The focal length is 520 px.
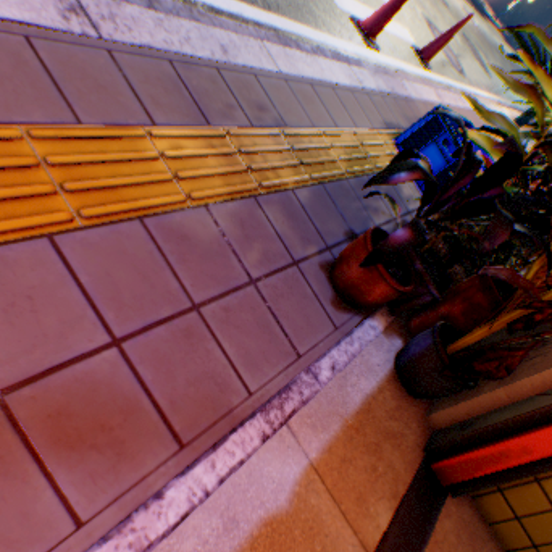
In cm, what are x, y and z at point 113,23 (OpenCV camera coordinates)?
(-63, -96, 215)

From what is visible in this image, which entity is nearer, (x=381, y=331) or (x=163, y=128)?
(x=163, y=128)

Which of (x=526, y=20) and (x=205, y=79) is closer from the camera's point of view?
(x=205, y=79)

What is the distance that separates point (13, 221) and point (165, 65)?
4.03ft

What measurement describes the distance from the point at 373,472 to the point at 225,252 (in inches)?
38.8

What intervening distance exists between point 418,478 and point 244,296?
1054 mm

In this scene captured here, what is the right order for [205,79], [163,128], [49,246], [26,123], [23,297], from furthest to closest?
[205,79] > [163,128] > [26,123] > [49,246] > [23,297]

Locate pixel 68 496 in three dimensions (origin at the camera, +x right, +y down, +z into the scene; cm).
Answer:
(-44, 47, 104)

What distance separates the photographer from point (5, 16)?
1.71 m

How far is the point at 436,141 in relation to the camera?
4.04 metres

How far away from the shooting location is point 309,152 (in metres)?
2.92

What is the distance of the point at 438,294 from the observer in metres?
2.48

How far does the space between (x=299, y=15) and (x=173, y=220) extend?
371cm

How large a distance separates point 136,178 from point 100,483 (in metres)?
1.00

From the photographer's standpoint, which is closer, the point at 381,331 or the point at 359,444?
the point at 359,444

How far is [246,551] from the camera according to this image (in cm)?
128

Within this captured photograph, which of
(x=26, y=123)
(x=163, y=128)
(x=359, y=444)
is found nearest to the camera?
(x=26, y=123)

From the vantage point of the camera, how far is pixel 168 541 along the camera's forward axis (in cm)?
114

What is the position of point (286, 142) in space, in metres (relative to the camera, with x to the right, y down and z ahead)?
(0.05, -0.66, 2.77)

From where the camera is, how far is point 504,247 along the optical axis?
2.56m

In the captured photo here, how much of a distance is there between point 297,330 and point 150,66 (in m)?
1.20

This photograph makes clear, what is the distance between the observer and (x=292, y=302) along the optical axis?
80.9 inches

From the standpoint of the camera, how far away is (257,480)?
144cm
